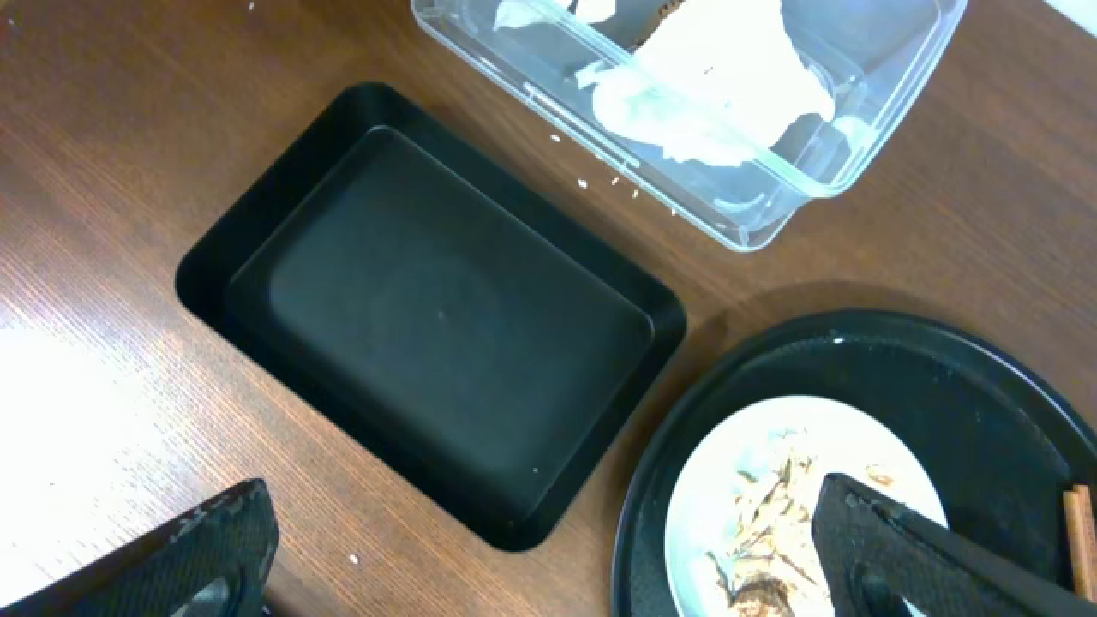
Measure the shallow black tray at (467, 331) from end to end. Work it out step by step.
True size ≈ 27.8 cm
Edge pixels: (262, 178), (611, 440)
Size in pixels = sqrt((611 - 262)^2 + (440 - 178)^2) = 436 px
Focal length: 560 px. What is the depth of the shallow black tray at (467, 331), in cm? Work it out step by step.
Depth = focal length * true size / size in pixels = 560 * 27.8 / 436 = 35.7 cm
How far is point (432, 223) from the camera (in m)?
0.388
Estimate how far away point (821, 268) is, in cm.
41.0
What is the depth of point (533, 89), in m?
0.411
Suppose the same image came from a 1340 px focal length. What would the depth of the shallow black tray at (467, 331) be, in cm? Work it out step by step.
Depth = focal length * true size / size in pixels = 1340 * 27.8 / 436 = 85.4 cm
